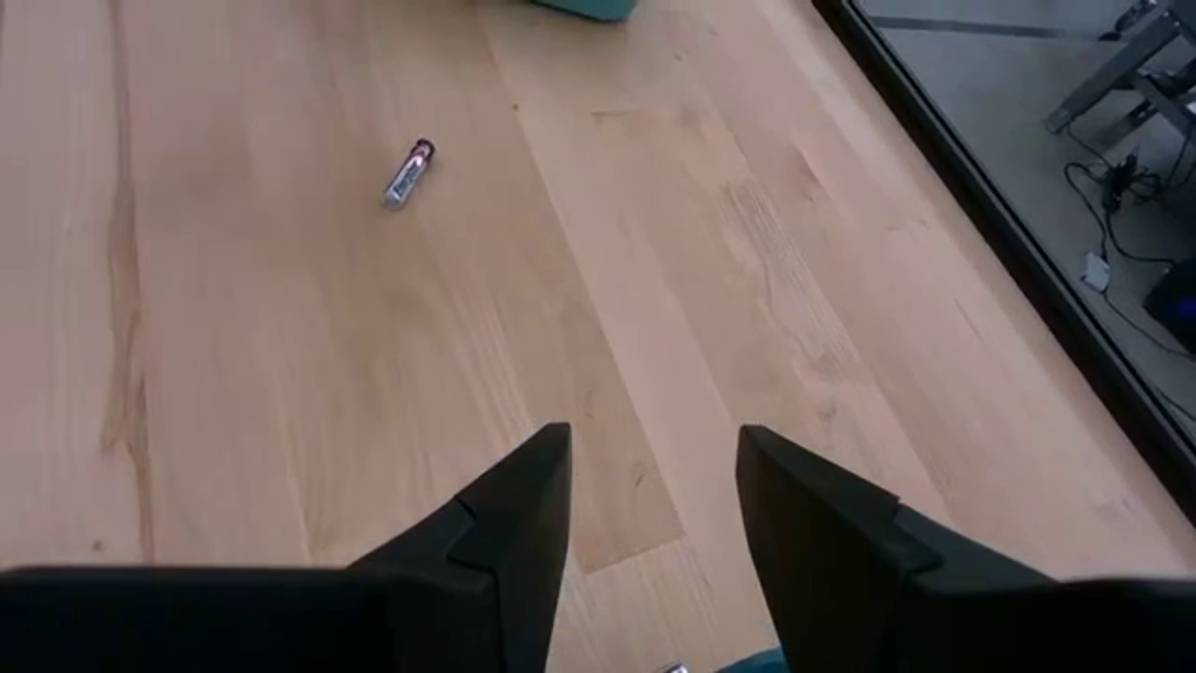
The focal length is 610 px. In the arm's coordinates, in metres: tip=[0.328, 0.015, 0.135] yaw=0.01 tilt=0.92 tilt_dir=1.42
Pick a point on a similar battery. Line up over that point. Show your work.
Similar battery: pixel (406, 172)
Going straight down, the gripper lands at: (548, 583)
Gap right in the picture ≈ -0.083 m
Gap up in the picture ≈ 0.188 m
Picture right, in the arm's axes = (cos(yaw), sin(yaw)) = (cos(0.01), sin(0.01)) = (1.000, 0.010)
Picture up, in the arm's axes = (-sin(yaw), cos(yaw)) = (-0.010, 1.000)
Move = gap right × picture right + gap up × picture up = -0.083 × (1.000, 0.010) + 0.188 × (-0.010, 1.000) = (-0.085, 0.187) m
Goal = tip + move = (0.328, 0.015) + (-0.085, 0.187) = (0.243, 0.202) m
Length of the move = √((-0.085)² + 0.187²) = 0.205 m
Lined up already (within 0.02 m)? 0.205 ≥ 0.02, so no
